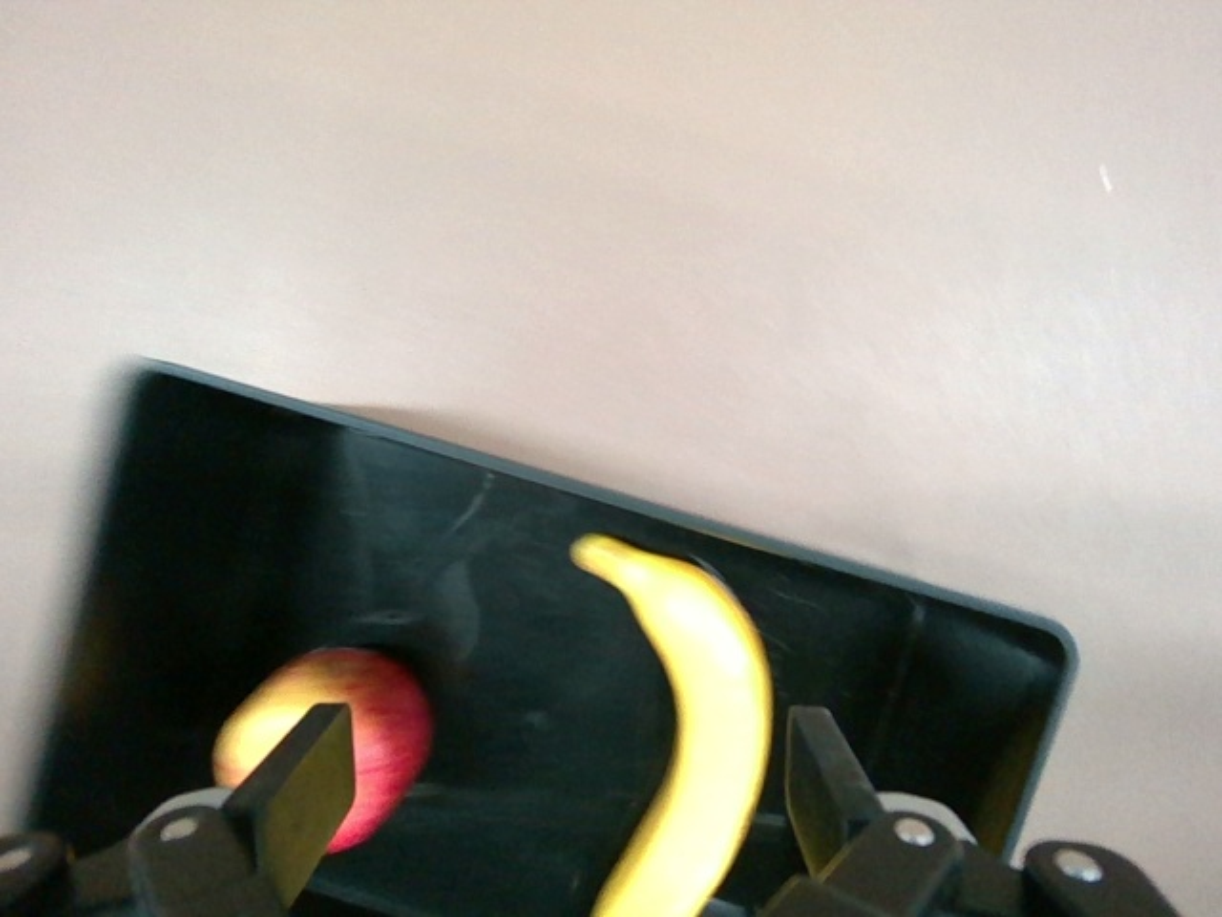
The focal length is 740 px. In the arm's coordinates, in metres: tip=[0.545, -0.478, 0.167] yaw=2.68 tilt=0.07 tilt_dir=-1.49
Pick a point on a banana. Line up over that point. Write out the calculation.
Banana: pixel (673, 868)
Spot straight below the gripper: (609, 593)
Error right in the image ≈ 0.024 m
Error up in the image ≈ -0.103 m
Image right, in the arm's axes = (cos(yaw), sin(yaw)) = (cos(2.68), sin(2.68)) = (-0.895, 0.445)
Image up, in the arm's axes = (-sin(yaw), cos(yaw)) = (-0.445, -0.895)
Move = error right × image right + error up × image up = 0.024 × (-0.895, 0.445) + (-0.103) × (-0.445, -0.895) = (0.024, 0.103) m
Goal = tip + move = (0.545, -0.478) + (0.024, 0.103) = (0.569, -0.375) m
Length of the move = √(0.024² + 0.103²) = 0.106 m
Lined up before moving (within 0.02 m)? 0.106 ≥ 0.02, so no
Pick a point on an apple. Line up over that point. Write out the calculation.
Apple: pixel (392, 717)
Spot straight below the gripper: (609, 593)
Error right in the image ≈ -0.085 m
Error up in the image ≈ -0.039 m
Image right, in the arm's axes = (cos(yaw), sin(yaw)) = (cos(2.68), sin(2.68)) = (-0.895, 0.445)
Image up, in the arm's axes = (-sin(yaw), cos(yaw)) = (-0.445, -0.895)
Move = error right × image right + error up × image up = -0.085 × (-0.895, 0.445) + (-0.039) × (-0.445, -0.895) = (0.093, -0.003) m
Goal = tip + move = (0.545, -0.478) + (0.093, -0.003) = (0.638, -0.481) m
Length of the move = √(0.093² + (-0.003)²) = 0.093 m
Lined up before moving (within 0.02 m)? 0.093 ≥ 0.02, so no
